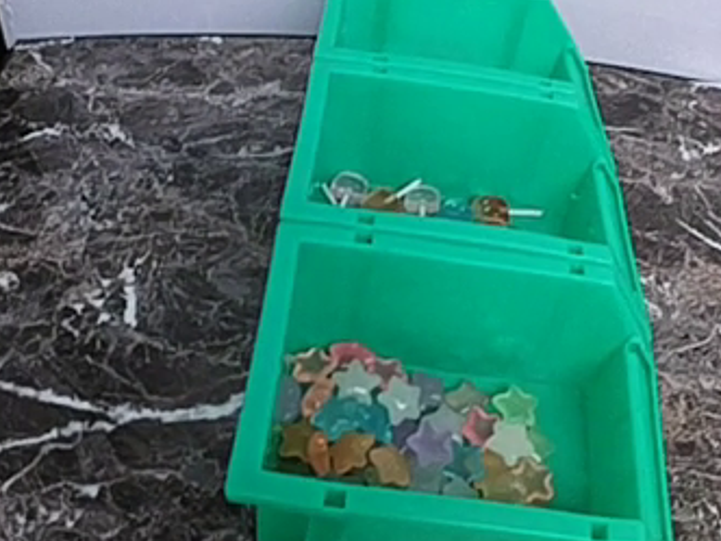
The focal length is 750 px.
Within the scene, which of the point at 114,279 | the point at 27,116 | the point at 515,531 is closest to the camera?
the point at 515,531

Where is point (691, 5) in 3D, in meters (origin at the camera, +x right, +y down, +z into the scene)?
(0.273, -0.218, 0.548)

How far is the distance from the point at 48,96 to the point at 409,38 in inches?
9.78

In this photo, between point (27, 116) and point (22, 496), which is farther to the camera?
point (27, 116)

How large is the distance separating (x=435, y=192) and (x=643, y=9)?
0.284 m

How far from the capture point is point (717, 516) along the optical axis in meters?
0.321

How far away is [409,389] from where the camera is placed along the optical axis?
0.332m

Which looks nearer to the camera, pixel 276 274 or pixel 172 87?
pixel 276 274

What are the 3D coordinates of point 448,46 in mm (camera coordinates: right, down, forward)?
(62, -151, 491)

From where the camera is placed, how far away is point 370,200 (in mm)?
411

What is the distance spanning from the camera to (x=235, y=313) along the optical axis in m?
0.368

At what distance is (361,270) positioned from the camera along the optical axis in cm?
30.5

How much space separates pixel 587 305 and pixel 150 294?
0.213m

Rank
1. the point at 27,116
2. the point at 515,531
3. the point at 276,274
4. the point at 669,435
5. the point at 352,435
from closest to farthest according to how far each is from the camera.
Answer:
the point at 515,531
the point at 276,274
the point at 352,435
the point at 669,435
the point at 27,116

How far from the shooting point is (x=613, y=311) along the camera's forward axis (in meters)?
0.310

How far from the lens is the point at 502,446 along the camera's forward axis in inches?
12.57

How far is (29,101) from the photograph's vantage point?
470 millimetres

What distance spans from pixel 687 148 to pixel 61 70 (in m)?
0.452

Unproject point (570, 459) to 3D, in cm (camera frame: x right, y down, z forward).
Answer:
(9.8, 8.5, 32.9)

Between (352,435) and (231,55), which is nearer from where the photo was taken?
(352,435)

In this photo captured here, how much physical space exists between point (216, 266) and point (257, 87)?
0.531 feet

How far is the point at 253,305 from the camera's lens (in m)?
0.372

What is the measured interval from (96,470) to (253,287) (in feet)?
0.408
